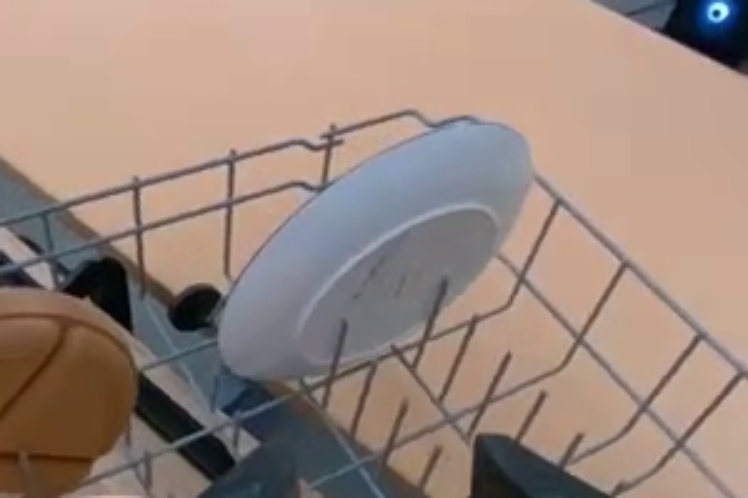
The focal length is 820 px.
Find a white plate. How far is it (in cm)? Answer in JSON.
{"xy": [381, 246], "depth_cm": 43.1}
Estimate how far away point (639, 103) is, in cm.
88.7
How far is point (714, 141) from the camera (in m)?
0.856
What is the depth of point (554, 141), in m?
0.828
